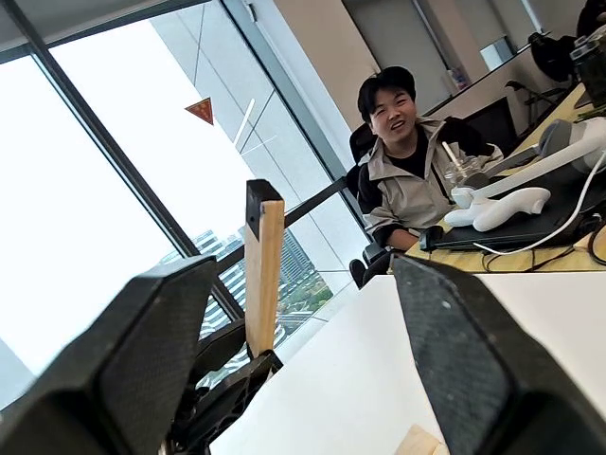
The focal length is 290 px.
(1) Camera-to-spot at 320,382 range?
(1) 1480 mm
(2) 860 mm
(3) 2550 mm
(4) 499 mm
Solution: 4
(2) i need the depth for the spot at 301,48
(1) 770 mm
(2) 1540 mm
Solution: 2
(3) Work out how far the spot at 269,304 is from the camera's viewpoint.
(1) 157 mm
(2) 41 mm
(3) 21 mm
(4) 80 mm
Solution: 1
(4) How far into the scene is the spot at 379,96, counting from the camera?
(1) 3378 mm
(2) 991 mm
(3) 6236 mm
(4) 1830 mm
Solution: 2
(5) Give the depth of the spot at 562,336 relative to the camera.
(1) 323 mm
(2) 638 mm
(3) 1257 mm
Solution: 1
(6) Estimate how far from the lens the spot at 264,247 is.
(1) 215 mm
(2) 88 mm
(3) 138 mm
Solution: 3
